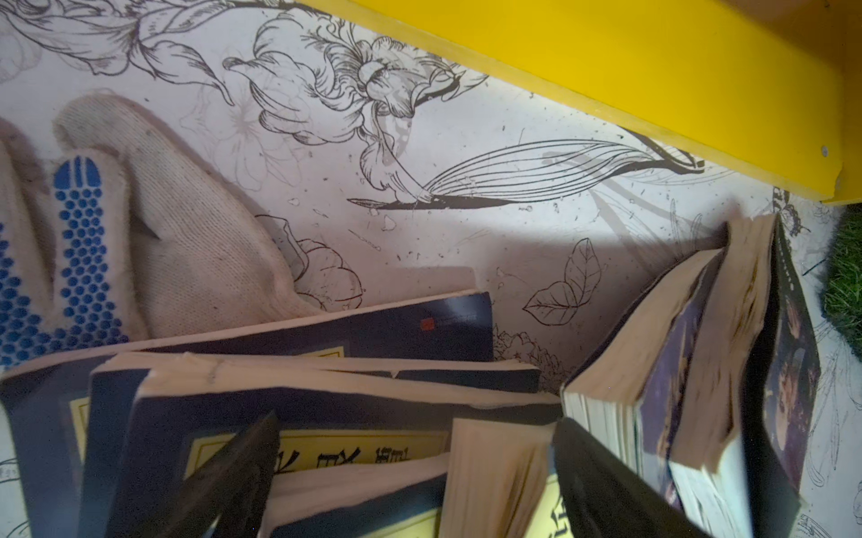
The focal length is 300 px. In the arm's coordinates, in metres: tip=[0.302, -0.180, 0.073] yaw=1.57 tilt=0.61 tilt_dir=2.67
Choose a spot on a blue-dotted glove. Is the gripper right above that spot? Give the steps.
Blue-dotted glove: pixel (73, 310)
Going straight down, the gripper lands at: (393, 410)
Gap right in the picture ≈ -0.116 m
Gap up in the picture ≈ 0.035 m
Picture right, in the arm's axes = (cos(yaw), sin(yaw)) = (cos(1.57), sin(1.57)) = (0.001, 1.000)
Picture up, in the arm's axes = (-sin(yaw), cos(yaw)) = (-1.000, 0.001)
Move = gap right × picture right + gap up × picture up = -0.116 × (0.001, 1.000) + 0.035 × (-1.000, 0.001) = (-0.035, -0.116) m
New position = tip + move = (0.302, -0.180) + (-0.035, -0.116) = (0.267, -0.296) m
Length of the move = √((-0.035)² + (-0.116)²) = 0.121 m
Lined up (within 0.02 m)? 0.121 ≥ 0.02, so no
